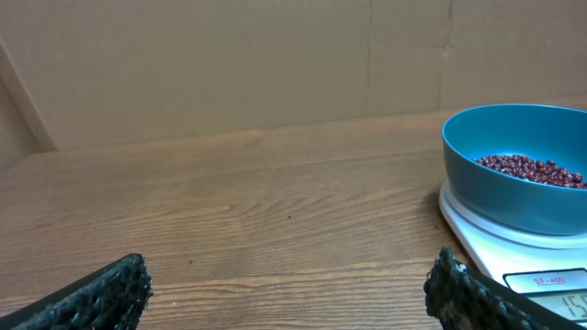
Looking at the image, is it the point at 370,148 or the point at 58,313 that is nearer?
the point at 58,313

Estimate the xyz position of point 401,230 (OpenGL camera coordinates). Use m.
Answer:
(0.118, -0.072, -0.331)

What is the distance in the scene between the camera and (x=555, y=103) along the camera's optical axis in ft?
1.909

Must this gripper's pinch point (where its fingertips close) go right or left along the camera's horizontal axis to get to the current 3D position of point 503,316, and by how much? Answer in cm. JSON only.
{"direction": "right", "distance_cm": 4.8}

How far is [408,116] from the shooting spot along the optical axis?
59.7cm

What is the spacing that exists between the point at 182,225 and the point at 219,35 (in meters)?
0.348

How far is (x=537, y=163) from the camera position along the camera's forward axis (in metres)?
0.328

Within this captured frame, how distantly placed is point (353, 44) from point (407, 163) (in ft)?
0.828

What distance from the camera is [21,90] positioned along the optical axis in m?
0.569

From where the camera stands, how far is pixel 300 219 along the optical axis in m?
0.365

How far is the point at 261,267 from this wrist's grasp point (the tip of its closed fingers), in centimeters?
22.6

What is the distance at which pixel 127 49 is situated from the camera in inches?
21.26

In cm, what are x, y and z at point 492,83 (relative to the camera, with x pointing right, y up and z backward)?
(40.2, 16.6, -59.9)

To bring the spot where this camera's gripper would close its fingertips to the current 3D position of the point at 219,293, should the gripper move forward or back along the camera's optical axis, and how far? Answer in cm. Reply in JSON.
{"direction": "forward", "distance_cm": 19.0}

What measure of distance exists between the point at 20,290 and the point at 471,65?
0.766 metres

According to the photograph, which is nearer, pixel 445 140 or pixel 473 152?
pixel 445 140

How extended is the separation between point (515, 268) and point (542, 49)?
53.2cm

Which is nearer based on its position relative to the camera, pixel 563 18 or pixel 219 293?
pixel 219 293

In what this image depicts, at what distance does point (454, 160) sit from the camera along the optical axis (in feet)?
0.909

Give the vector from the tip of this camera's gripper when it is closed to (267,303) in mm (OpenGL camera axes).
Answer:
(-24, -92, -175)

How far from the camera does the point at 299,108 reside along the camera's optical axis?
0.607m

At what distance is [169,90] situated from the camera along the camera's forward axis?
1.899 ft

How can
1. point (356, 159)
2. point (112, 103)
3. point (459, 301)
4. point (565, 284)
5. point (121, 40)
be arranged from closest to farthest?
point (459, 301) → point (565, 284) → point (356, 159) → point (121, 40) → point (112, 103)

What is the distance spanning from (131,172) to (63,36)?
10.82 inches

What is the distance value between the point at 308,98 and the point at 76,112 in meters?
0.468

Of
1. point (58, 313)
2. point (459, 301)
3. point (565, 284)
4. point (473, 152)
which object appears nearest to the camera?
point (58, 313)

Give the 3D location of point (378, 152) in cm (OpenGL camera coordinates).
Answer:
(13.6, 2.2, -48.6)
